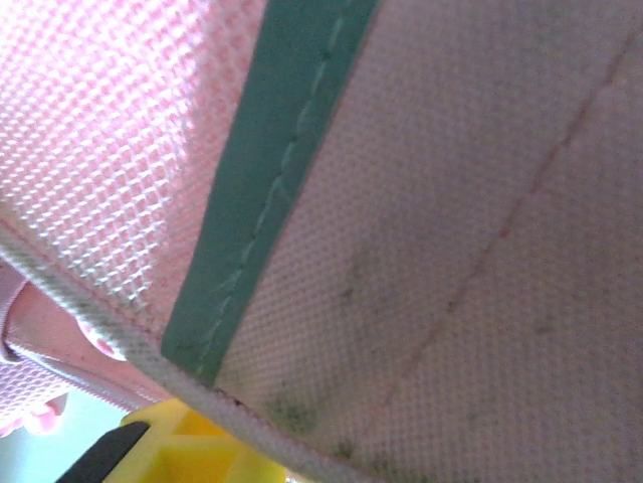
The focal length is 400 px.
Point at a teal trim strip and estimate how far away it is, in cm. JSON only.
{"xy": [308, 40], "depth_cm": 6.3}
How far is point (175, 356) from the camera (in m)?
0.068
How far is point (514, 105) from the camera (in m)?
0.058
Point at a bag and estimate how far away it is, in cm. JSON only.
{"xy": [349, 220], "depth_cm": 6.4}
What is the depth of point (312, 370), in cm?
6.5
